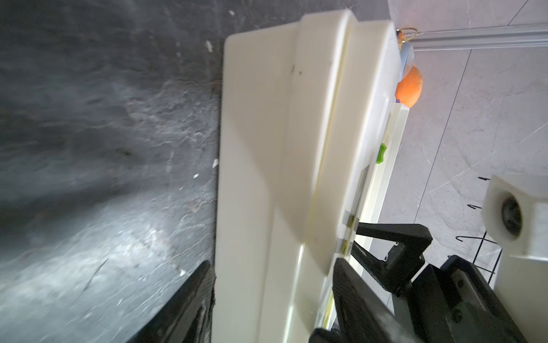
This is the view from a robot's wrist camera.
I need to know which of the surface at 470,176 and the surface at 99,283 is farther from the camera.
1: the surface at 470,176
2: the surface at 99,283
1
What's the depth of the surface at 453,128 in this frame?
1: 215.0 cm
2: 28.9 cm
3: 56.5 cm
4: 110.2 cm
3
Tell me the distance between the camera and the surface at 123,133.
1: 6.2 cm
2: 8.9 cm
2
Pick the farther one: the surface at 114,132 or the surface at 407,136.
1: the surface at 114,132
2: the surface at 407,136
2
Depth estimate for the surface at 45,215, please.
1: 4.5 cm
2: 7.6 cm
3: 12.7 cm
2
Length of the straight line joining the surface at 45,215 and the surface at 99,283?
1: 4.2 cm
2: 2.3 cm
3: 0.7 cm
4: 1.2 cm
1
